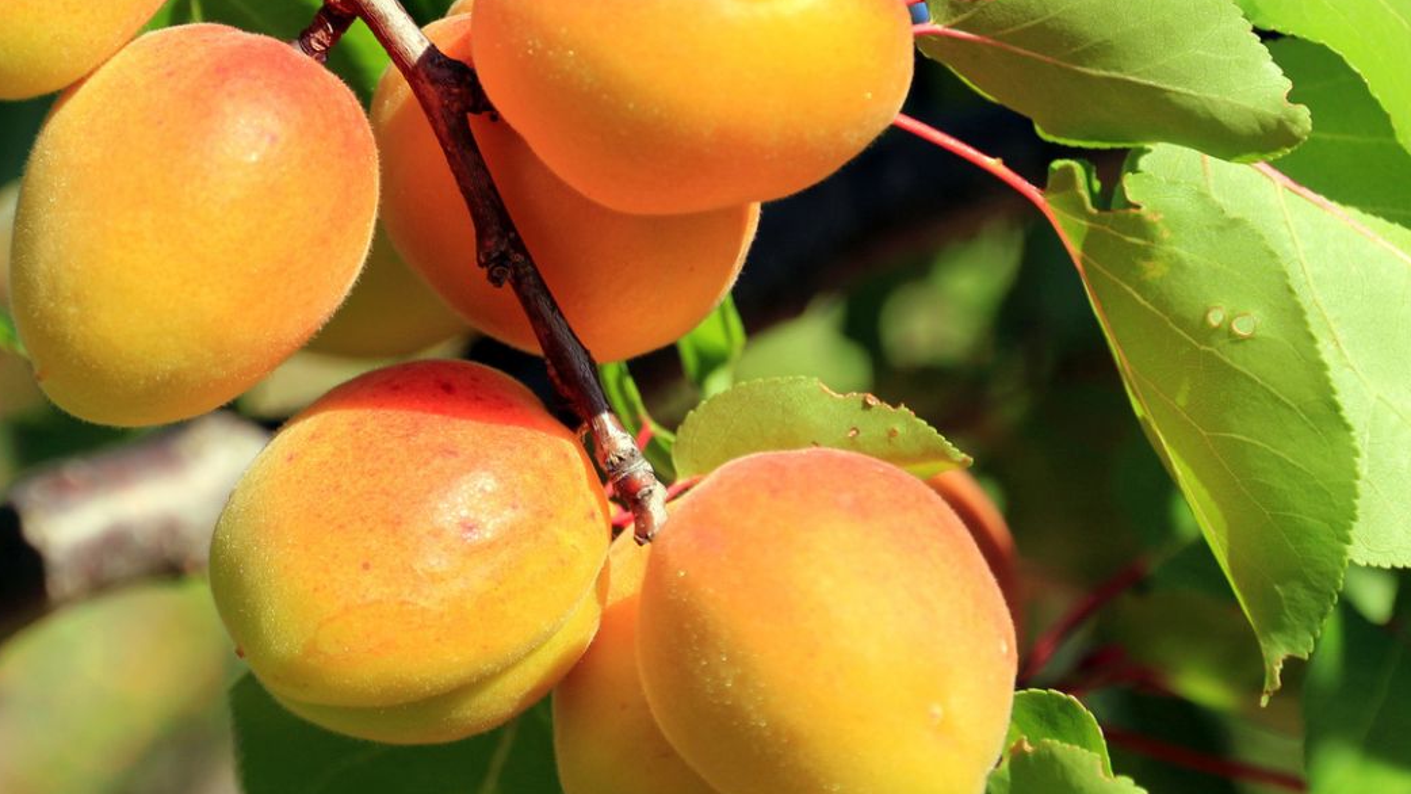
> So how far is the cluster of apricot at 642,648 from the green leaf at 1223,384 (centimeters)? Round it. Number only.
7
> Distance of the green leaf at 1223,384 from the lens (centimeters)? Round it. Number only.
31
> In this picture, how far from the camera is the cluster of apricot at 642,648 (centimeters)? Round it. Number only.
29
